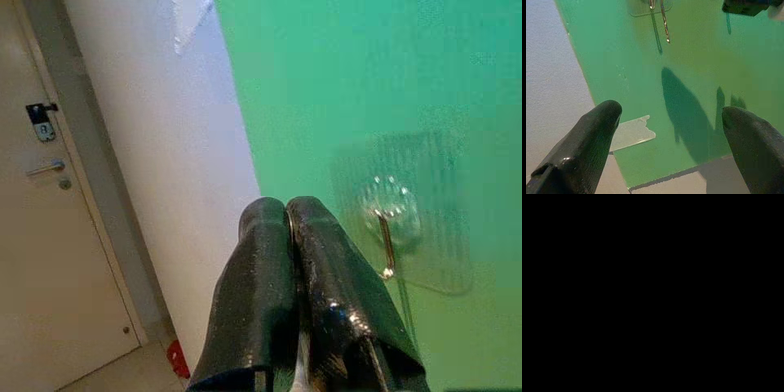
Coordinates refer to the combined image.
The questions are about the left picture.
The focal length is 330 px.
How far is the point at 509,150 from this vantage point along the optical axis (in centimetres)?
9.8

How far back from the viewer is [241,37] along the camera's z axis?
0.650 feet

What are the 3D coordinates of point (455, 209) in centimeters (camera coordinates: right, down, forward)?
(6.9, 0.6, 11.6)

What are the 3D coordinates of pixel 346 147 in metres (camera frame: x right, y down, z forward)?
(0.038, -0.019, 0.148)

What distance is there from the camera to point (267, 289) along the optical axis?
2.37 inches

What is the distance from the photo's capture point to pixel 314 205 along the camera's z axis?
92mm

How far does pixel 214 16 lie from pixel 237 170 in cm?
10.8

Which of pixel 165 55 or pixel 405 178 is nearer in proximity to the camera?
pixel 405 178

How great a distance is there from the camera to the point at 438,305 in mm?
133

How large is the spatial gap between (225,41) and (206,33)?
0.031 m

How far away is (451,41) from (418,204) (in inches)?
2.27

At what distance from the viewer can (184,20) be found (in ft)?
0.877

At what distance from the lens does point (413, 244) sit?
0.135m

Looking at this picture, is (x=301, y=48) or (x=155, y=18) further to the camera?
(x=155, y=18)

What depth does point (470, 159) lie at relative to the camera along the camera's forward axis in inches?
4.23

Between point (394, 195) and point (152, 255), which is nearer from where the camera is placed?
point (394, 195)
